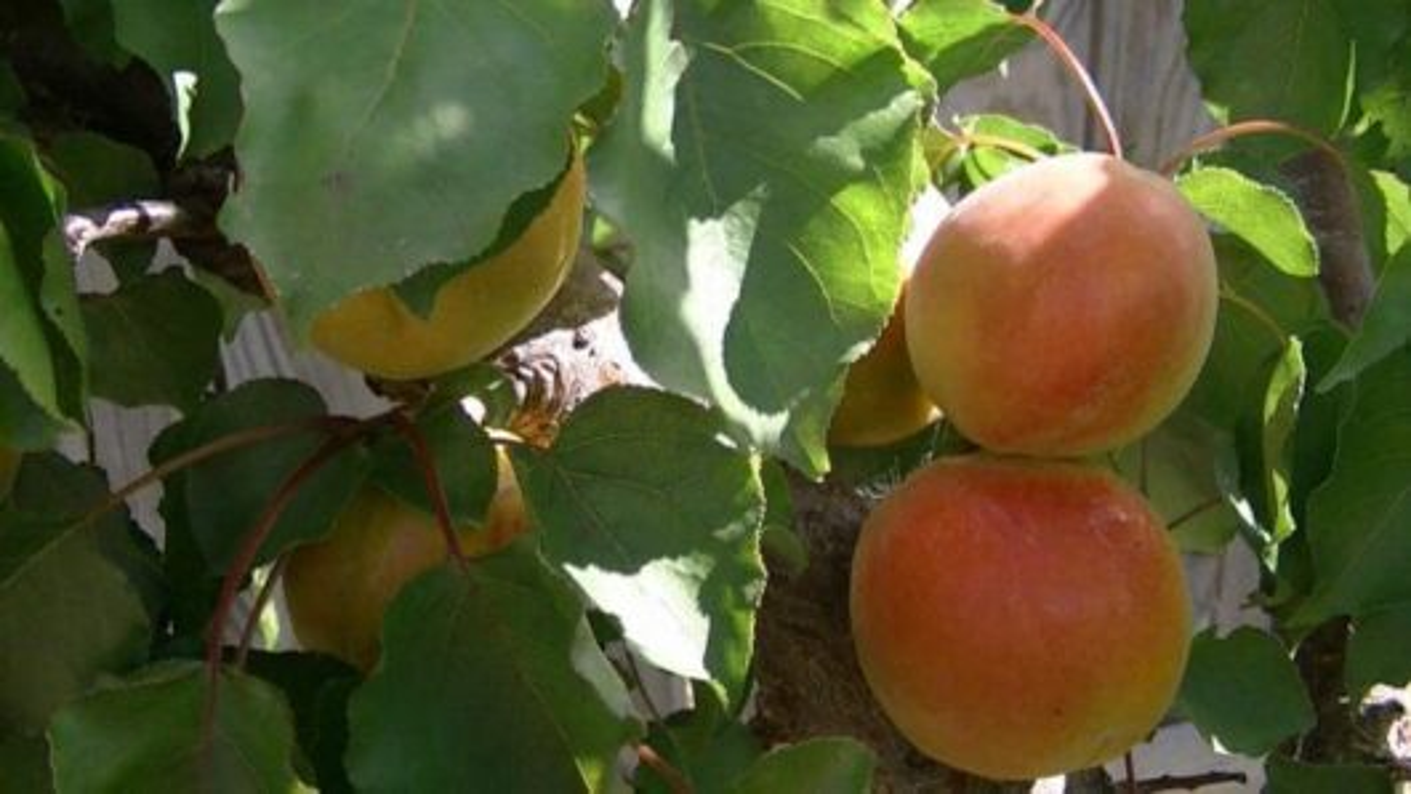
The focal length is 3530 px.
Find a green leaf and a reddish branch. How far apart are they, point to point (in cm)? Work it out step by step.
Green leaf: pixel (656, 528), depth ≈ 46.9 cm
Reddish branch: pixel (429, 483), depth ≈ 48.9 cm
Gap in the image plane ≈ 3.2 cm
Depth gap = 48.9 − 46.9 = 2.0 cm
Distance = √(gap in the image plane² + depth gap²) = √(3.2² + 2.0²) = 3.8 cm
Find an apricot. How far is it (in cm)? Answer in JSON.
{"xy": [1018, 614], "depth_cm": 51.4}
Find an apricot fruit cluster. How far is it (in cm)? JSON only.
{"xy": [1023, 518], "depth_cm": 52.2}
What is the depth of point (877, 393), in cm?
53.2
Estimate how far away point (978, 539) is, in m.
0.519
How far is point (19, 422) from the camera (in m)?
0.432
